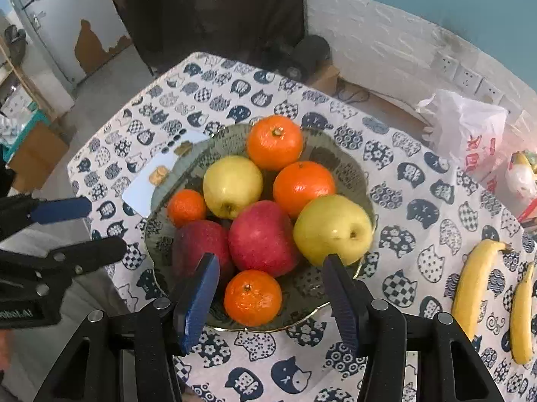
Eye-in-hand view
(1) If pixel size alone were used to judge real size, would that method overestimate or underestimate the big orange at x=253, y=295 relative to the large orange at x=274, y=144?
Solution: overestimate
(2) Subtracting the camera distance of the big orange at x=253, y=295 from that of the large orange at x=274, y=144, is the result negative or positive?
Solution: positive
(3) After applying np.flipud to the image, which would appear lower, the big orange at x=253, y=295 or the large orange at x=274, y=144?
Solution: the large orange
